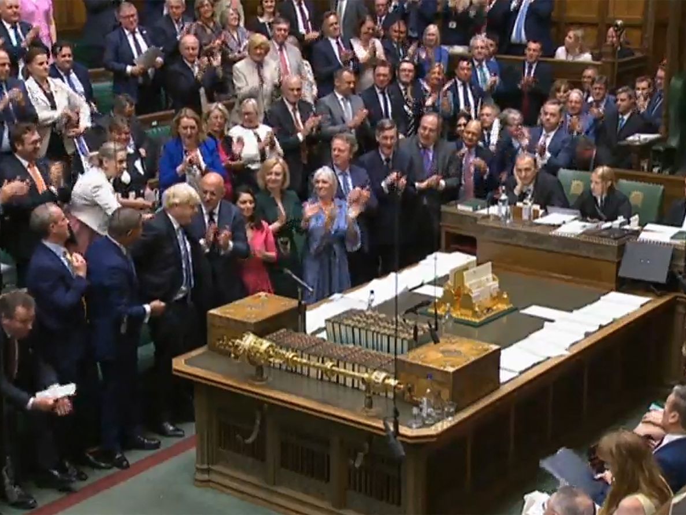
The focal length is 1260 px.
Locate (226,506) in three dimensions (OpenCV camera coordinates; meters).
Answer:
(-0.49, 1.05, 5.34)

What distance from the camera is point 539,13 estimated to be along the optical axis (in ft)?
36.0

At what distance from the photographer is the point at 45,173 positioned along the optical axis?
629 centimetres

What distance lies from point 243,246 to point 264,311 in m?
0.76

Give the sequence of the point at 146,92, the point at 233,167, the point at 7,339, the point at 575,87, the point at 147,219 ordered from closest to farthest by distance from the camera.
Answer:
the point at 7,339, the point at 147,219, the point at 233,167, the point at 146,92, the point at 575,87

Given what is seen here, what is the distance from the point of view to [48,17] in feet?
26.6

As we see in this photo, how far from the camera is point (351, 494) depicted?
200 inches

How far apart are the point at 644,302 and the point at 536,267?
0.69 metres

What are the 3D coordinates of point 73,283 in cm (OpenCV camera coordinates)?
(-115, 11, 535)

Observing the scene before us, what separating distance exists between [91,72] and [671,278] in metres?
4.63

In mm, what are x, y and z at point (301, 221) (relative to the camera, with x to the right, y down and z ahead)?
(-221, -191, 6798)

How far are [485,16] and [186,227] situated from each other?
5631 millimetres

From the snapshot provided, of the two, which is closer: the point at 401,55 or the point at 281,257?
the point at 281,257

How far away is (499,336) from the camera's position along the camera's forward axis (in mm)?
5781

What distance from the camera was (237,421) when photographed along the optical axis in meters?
5.36

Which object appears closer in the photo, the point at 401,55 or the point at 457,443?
the point at 457,443

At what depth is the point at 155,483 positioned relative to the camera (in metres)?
5.55

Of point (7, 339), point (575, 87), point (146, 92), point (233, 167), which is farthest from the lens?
point (575, 87)

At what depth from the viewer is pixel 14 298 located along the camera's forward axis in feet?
16.3

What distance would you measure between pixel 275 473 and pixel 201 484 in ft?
1.39

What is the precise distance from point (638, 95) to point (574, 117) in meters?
1.77

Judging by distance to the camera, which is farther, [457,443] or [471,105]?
[471,105]

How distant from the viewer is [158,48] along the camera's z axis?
833cm
